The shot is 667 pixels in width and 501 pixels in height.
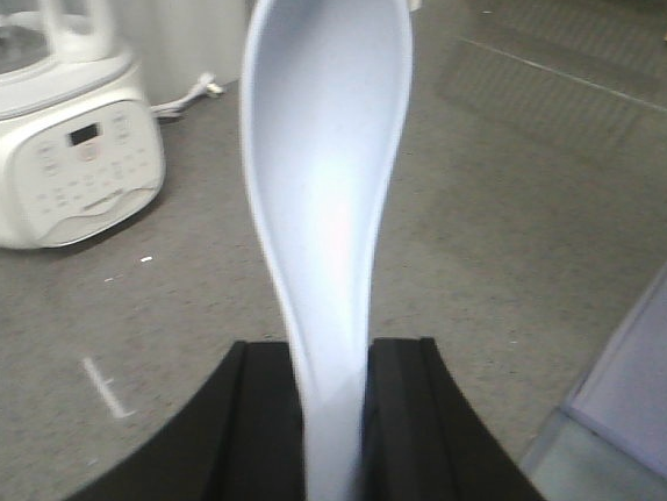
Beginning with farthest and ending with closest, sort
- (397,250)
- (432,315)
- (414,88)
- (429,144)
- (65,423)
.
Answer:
(414,88)
(429,144)
(397,250)
(432,315)
(65,423)

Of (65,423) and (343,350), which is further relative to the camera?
(65,423)

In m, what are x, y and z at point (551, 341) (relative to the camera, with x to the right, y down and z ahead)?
(0.216, 0.090, 0.576)

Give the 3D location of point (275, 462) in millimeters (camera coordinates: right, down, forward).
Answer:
(-8, 30, 82)

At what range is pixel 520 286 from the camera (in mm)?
631

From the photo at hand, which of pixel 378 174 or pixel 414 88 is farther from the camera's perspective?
pixel 414 88

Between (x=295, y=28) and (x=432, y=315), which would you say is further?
(x=432, y=315)

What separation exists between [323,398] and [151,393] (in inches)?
18.12

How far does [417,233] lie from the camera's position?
692mm

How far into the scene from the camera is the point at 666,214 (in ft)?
2.311

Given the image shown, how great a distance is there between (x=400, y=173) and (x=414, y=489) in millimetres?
719

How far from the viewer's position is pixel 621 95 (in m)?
0.897

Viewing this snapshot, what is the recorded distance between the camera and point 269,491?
7.6 cm

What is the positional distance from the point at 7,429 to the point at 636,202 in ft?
2.385

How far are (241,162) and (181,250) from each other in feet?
0.610

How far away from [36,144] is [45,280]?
163 mm

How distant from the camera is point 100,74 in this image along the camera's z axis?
56.3cm

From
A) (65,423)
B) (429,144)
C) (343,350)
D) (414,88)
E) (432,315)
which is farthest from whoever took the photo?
(414,88)

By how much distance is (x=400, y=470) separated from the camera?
78mm

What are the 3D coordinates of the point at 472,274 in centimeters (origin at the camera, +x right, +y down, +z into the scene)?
(15.5, 2.7, 64.1)

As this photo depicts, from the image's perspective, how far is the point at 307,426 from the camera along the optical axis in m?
0.095

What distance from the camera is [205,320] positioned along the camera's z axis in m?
0.580

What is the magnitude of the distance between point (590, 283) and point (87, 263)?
55.4 cm
